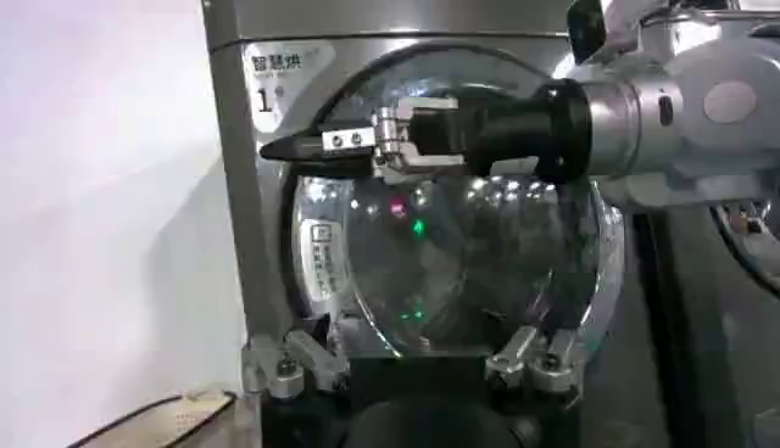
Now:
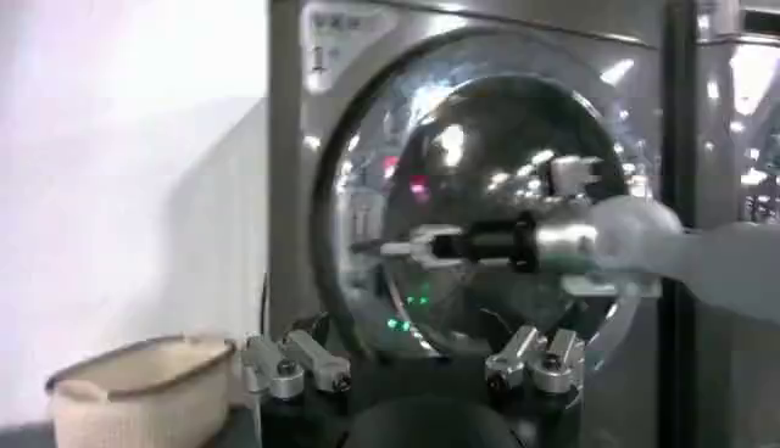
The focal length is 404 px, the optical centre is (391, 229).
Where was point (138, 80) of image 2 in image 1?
[101, 148]
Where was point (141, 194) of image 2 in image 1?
[119, 258]
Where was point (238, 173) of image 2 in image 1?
[213, 222]
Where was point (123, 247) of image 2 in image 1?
[108, 315]
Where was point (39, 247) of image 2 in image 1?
[20, 330]
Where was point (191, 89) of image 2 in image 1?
[156, 147]
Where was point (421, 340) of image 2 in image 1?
hidden
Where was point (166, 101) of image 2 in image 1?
[132, 163]
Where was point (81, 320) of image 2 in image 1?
[72, 398]
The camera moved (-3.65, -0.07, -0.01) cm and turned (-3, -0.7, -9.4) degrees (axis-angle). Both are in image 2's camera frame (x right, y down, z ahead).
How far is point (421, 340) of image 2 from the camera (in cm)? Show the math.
Same point in image 1: hidden, so can't triangulate
Depth ≈ 53.9 cm
